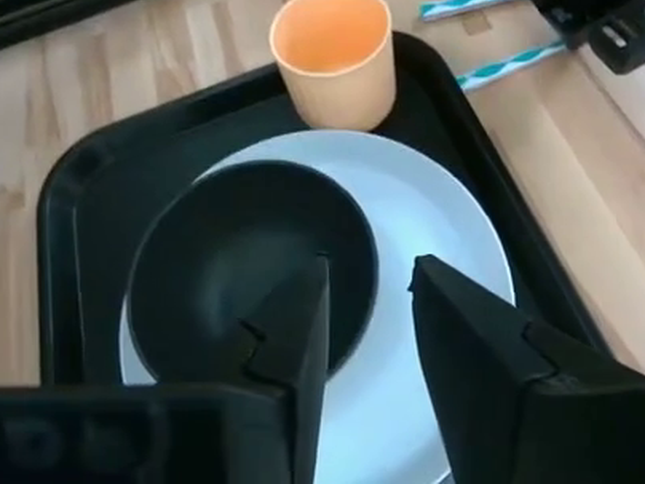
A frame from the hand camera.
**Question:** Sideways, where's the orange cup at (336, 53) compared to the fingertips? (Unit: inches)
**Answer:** 0.3 inches left

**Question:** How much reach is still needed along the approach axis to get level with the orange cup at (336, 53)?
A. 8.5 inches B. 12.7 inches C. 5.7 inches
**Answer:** B. 12.7 inches

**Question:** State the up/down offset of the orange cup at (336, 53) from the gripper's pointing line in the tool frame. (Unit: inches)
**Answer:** 0.6 inches up

